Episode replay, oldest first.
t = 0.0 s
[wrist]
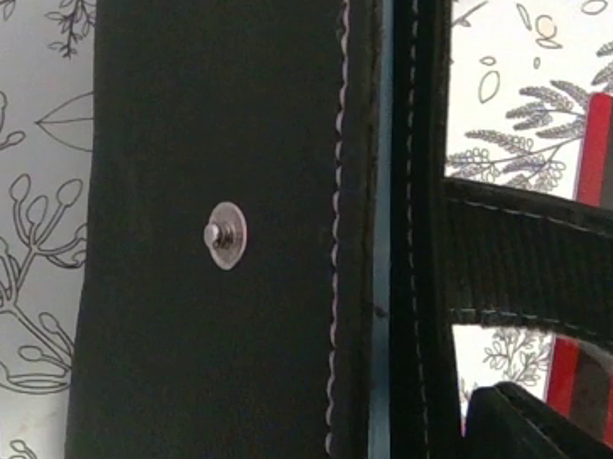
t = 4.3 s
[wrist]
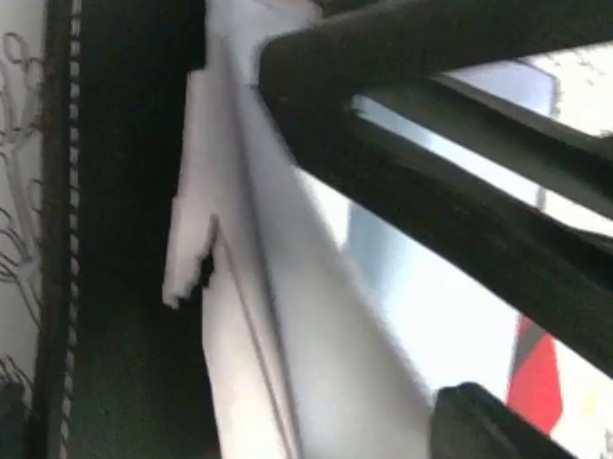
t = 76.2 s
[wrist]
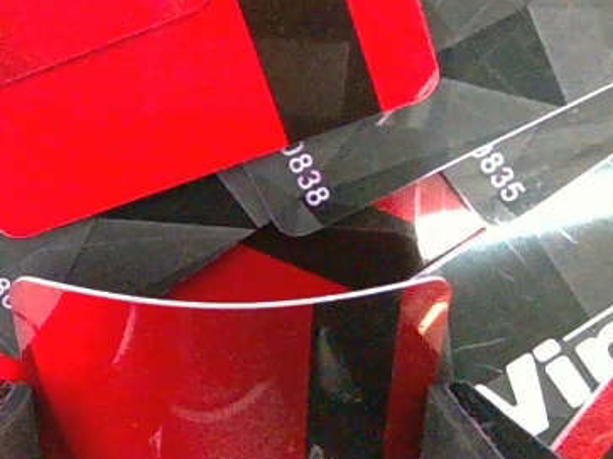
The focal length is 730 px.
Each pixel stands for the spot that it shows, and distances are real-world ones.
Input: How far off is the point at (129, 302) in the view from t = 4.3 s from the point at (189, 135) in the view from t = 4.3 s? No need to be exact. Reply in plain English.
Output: ~3 cm
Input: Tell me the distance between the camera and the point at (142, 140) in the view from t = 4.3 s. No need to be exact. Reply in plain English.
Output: It's about 11 cm away.
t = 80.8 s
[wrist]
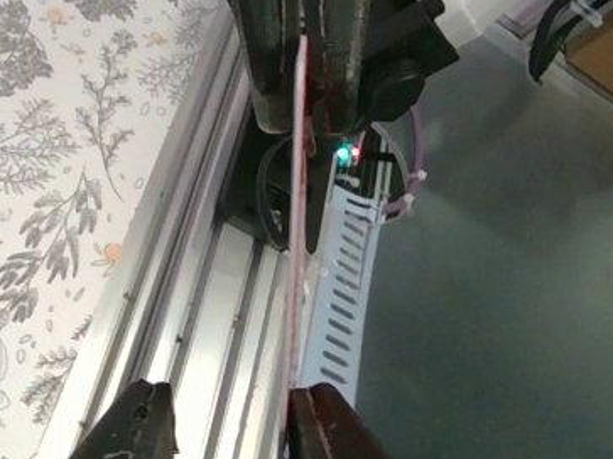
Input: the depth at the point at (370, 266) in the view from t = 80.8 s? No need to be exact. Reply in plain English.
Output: It's roughly 51 cm from the lens.
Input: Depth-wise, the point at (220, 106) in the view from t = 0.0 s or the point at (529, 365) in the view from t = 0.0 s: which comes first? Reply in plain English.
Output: The point at (220, 106) in the view from t = 0.0 s, by the look of it.
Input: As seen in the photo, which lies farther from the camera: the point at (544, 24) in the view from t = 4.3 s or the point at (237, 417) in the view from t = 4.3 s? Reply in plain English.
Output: The point at (237, 417) in the view from t = 4.3 s, by depth.
